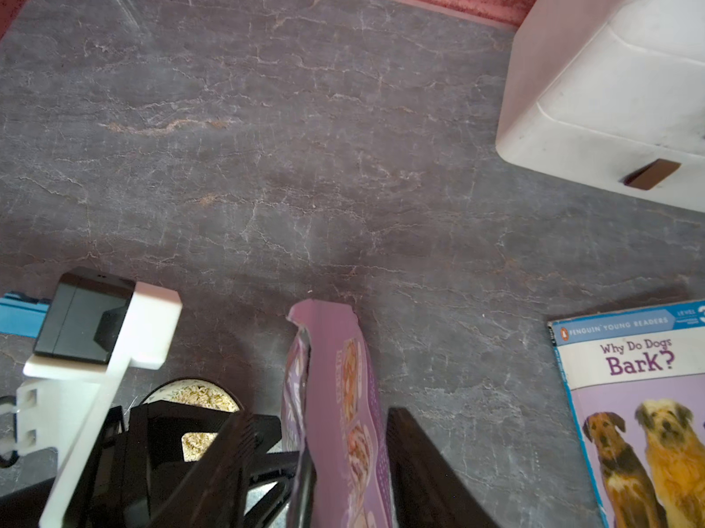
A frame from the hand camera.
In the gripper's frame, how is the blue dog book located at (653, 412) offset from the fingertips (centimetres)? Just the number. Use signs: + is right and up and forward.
(32.7, -16.6, 13.6)
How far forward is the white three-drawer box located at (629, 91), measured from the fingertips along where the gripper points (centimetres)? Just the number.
21.2
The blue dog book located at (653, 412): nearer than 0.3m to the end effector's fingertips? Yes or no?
No
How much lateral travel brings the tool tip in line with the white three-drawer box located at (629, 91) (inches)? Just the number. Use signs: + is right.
10.0
